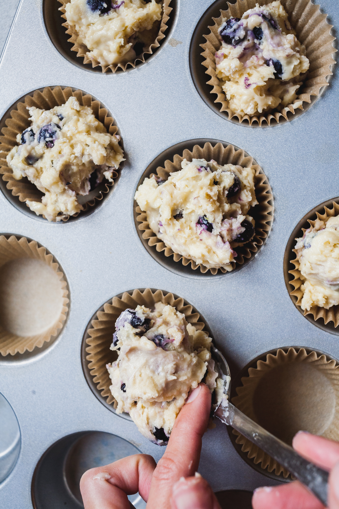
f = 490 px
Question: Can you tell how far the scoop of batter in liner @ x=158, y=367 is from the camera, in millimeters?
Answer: About 223 mm

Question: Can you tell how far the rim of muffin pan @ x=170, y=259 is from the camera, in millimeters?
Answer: About 271 mm

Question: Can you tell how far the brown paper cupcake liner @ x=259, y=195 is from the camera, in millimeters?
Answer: About 260 mm

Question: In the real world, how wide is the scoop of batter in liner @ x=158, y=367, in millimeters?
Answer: About 52 mm

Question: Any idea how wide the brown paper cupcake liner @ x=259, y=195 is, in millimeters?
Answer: About 72 mm

